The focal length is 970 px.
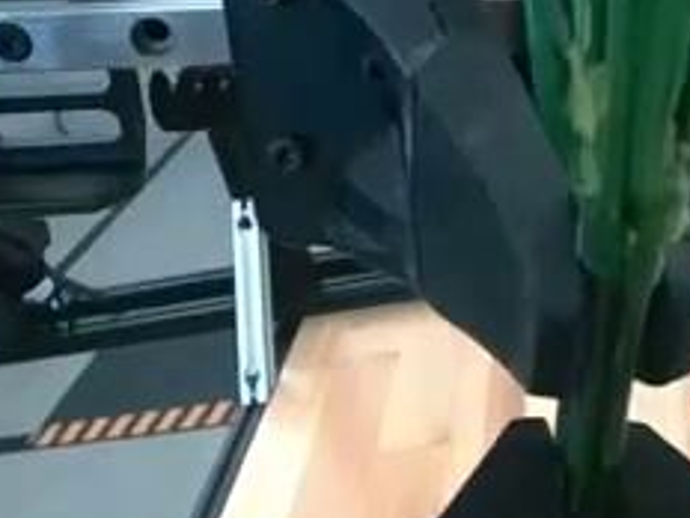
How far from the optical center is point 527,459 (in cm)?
9.0

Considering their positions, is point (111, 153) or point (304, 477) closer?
point (111, 153)

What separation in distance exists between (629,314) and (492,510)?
2.1cm

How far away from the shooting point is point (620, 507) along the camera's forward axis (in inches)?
3.33

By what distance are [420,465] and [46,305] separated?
41.1 cm

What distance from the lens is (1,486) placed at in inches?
91.98

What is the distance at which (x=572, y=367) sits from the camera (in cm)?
8.5

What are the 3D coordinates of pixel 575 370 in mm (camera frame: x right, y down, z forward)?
(21, 10, 86)

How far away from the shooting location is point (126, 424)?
239.7 cm

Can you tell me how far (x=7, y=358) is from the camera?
2.816 ft

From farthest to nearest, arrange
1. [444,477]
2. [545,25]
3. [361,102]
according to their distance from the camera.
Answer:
[444,477], [361,102], [545,25]

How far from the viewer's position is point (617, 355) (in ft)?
0.28

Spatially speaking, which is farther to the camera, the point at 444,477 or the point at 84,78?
the point at 444,477

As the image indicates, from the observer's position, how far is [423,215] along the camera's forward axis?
0.11 meters

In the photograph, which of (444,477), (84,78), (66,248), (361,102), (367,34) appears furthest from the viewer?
(66,248)

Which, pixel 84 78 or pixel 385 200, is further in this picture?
pixel 84 78

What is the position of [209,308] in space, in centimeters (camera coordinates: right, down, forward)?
(-10.4, 4.0, 80.2)

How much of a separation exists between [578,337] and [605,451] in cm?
1.3

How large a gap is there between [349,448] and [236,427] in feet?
0.32

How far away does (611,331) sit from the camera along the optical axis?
3.30 inches

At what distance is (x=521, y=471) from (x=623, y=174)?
1.14 inches

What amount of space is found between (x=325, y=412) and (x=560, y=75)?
581 mm

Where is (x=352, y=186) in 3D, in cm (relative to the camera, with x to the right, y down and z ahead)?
(0.2, -1.0, 14.0)
